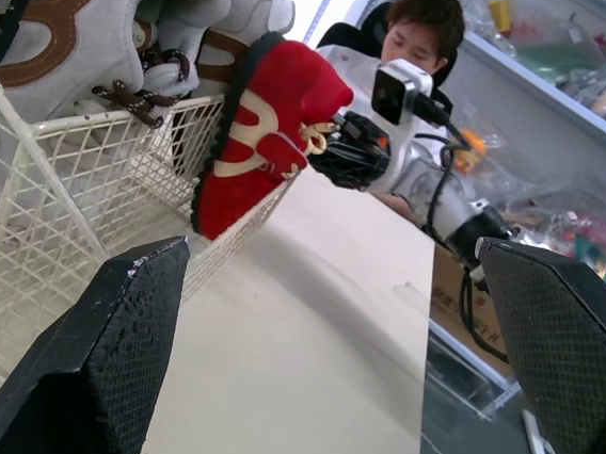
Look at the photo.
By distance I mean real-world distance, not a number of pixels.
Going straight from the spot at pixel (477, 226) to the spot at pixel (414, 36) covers 69.7 centimeters.
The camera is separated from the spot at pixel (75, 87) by 16.5 centimeters.
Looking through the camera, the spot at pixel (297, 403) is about 31.5 centimeters away.
